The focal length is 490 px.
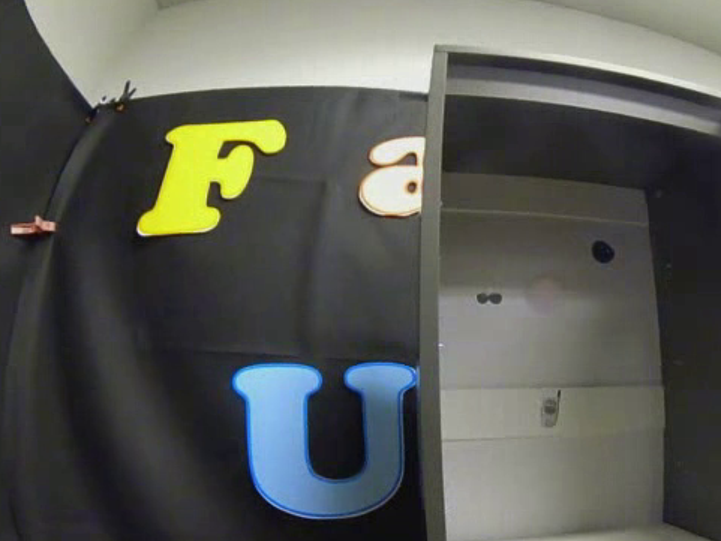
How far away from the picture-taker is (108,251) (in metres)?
0.92

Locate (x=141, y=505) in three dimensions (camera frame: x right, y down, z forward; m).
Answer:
(-0.440, 0.437, 0.728)

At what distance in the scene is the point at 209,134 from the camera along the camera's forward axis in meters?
1.03

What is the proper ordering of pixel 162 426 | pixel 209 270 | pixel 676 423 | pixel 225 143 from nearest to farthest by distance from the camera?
pixel 676 423 < pixel 162 426 < pixel 209 270 < pixel 225 143

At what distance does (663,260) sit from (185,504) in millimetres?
931

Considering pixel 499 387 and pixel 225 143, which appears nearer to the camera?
pixel 499 387

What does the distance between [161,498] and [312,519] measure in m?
0.29

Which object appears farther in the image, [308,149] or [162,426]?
[308,149]

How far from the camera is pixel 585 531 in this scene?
531 mm

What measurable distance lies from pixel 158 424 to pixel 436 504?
2.137 ft

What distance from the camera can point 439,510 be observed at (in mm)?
304

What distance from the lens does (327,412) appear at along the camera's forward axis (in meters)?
0.79

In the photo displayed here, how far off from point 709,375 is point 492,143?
1.486ft

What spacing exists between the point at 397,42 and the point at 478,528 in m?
1.35

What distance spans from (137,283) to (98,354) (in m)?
0.17

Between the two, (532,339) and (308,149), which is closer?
(532,339)

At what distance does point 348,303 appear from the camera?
87.2 cm

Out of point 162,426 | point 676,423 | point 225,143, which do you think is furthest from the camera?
point 225,143

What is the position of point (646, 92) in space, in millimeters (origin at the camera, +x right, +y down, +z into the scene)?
(315, -272, 479)

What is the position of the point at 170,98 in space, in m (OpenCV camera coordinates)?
(-0.509, -0.516, 1.095)

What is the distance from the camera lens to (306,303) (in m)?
0.87

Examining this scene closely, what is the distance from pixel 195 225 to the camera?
0.93 m

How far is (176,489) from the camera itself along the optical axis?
73.9 cm
